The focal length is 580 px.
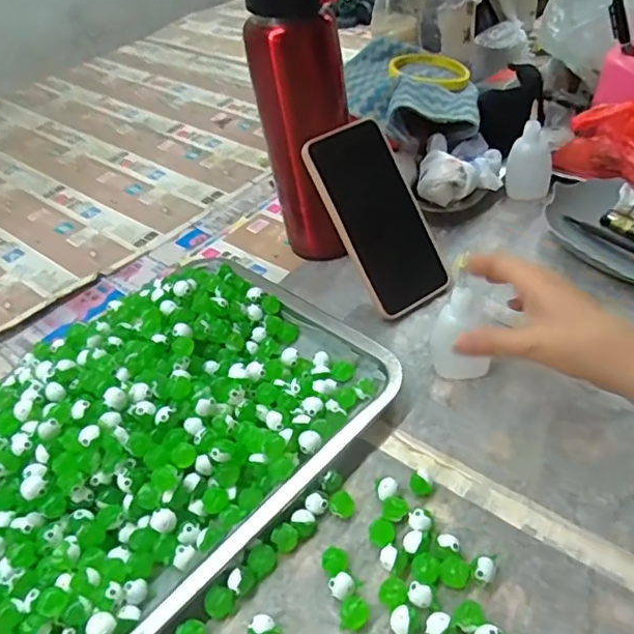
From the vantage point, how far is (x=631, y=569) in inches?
12.60

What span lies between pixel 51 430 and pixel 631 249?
479 millimetres

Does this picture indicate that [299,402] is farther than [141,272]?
No

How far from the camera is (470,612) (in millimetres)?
310

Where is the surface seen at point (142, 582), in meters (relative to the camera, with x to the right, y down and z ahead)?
(-0.101, 0.155, 0.356)

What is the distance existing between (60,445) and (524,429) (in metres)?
0.309

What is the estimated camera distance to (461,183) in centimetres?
55.7

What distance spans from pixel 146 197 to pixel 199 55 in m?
0.446

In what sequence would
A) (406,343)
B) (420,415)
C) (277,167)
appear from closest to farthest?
1. (420,415)
2. (406,343)
3. (277,167)

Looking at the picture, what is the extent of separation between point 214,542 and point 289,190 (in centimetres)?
31.6

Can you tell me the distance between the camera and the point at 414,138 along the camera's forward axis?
0.583m

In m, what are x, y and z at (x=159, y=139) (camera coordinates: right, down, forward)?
(-0.216, -0.246, 0.819)

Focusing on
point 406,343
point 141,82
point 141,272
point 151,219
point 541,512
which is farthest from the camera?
point 141,82

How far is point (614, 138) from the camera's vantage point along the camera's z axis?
535 millimetres

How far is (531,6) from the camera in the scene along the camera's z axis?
90.3 centimetres

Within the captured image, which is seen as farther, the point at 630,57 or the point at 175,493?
the point at 630,57

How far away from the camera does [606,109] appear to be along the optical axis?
52.9 centimetres

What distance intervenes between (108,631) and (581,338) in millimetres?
316

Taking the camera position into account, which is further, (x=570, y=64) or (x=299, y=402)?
(x=570, y=64)

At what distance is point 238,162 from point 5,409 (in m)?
0.423

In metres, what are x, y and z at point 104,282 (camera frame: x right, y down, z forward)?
(-0.210, -0.035, 0.600)

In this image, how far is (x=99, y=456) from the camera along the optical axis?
385mm

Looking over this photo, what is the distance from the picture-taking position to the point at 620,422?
38.9cm
